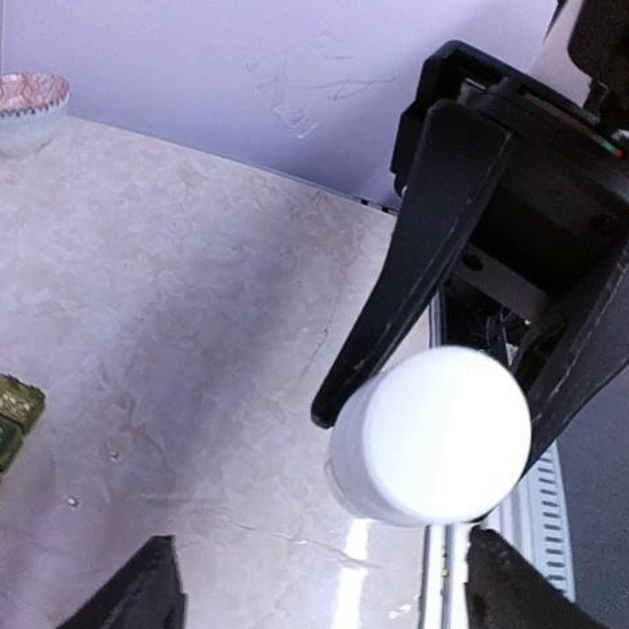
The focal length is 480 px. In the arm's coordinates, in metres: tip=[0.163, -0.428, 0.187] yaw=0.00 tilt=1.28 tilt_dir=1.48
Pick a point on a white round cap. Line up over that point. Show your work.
White round cap: at (430, 442)
Going straight down, the gripper lands at: (323, 558)
Offset right in the picture ≈ 0.003 m
Offset up in the picture ≈ 0.003 m
Picture right, in the arm's axes = (cos(yaw), sin(yaw)) = (cos(0.00), sin(0.00)) = (1.000, 0.000)
Picture up, in the arm's axes = (-sin(yaw), cos(yaw)) = (0.000, 1.000)
Move = offset right × picture right + offset up × picture up = 0.003 × (1.000, 0.000) + 0.003 × (0.000, 1.000) = (0.003, 0.003) m
Goal = tip + move = (0.163, -0.428) + (0.003, 0.003) = (0.166, -0.425) m
Length of the move = √(0.003² + 0.003²) = 0.004 m
Lined up before the move (within 0.02 m)? 0.004 < 0.02, so yes
